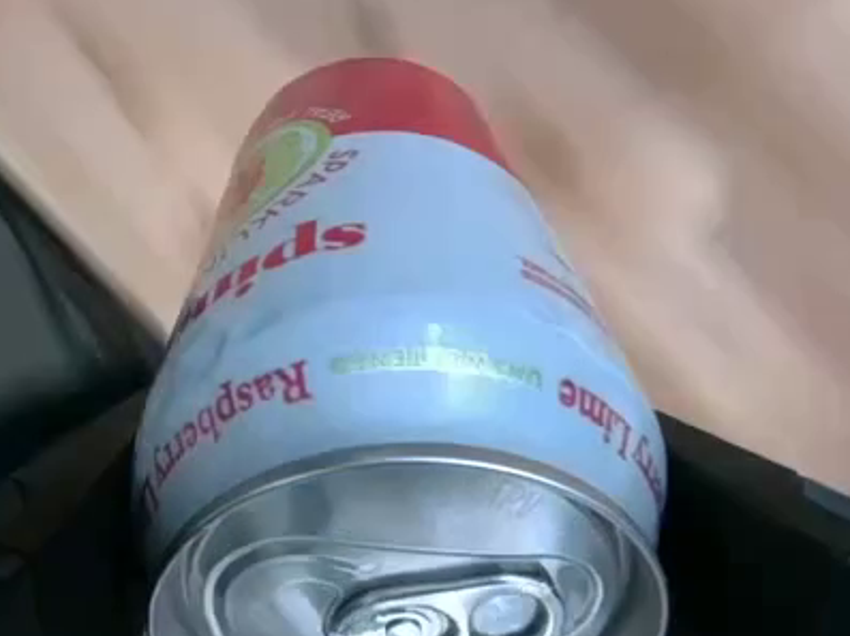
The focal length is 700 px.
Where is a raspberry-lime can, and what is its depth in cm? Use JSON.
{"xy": [414, 371], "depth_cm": 6.9}
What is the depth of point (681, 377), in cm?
38.1
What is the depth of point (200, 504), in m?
0.070
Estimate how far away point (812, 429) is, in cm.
36.4
